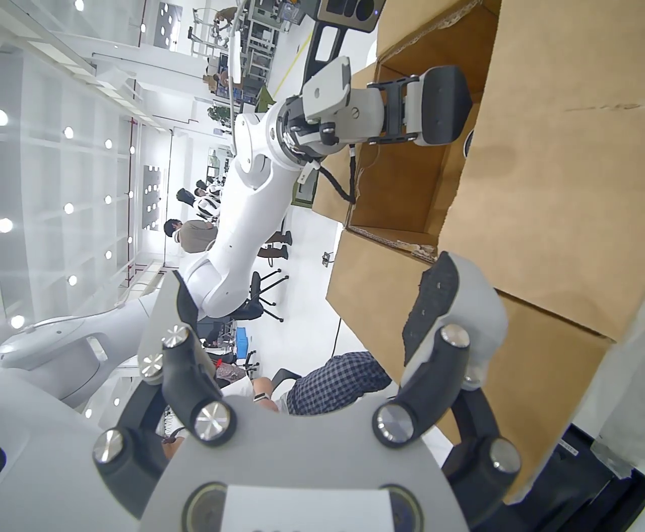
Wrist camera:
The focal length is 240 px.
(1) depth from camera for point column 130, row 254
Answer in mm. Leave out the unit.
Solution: 5666
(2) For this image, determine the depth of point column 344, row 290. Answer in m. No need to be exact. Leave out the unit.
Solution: 0.34
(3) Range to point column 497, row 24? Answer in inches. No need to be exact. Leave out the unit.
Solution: 8
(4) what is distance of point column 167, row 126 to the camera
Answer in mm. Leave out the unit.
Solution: 5507
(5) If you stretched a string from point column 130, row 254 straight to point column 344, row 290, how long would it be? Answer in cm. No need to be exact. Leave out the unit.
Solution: 691
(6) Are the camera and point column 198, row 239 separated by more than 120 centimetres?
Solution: Yes
